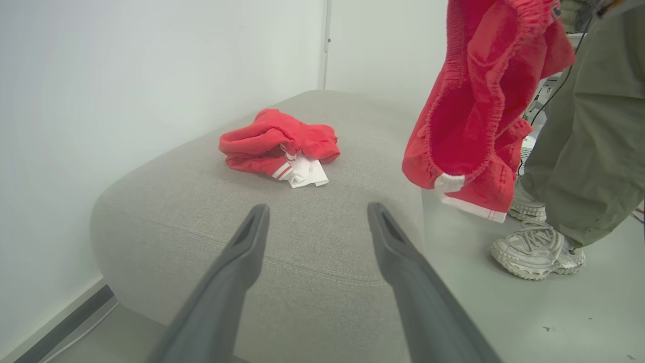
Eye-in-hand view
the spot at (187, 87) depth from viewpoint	0.680 meters
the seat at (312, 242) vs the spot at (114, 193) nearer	the seat at (312, 242)
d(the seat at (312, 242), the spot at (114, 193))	0.351 meters
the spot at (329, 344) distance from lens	0.306 meters
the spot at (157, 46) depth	0.562 meters
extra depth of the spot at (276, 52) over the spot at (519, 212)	0.143 meters
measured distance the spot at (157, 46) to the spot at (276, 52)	0.606 meters
